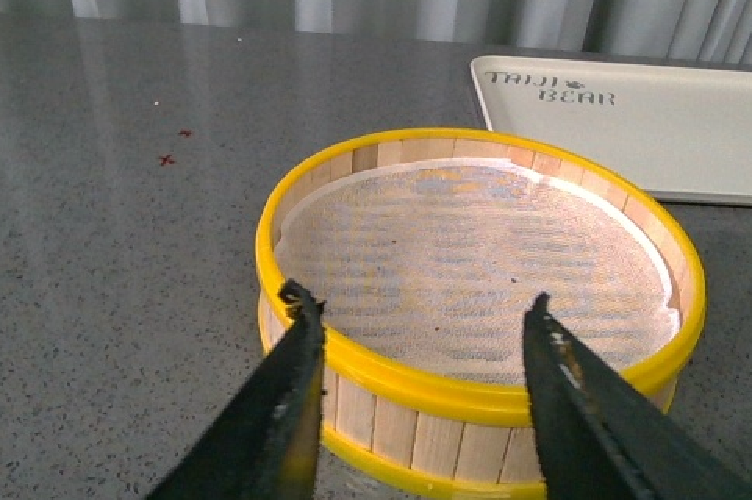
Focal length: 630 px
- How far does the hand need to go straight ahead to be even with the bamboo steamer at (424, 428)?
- That'd be 8.3cm.
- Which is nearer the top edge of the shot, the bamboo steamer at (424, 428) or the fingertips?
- The fingertips are nearer the top of the shot than the bamboo steamer at (424, 428).
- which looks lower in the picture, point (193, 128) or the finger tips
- In the picture, the finger tips appear lower than point (193, 128).
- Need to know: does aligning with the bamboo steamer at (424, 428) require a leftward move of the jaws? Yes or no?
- No.
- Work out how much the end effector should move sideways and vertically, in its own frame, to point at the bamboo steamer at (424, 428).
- It's 1.6cm to the right and 12.4cm down.
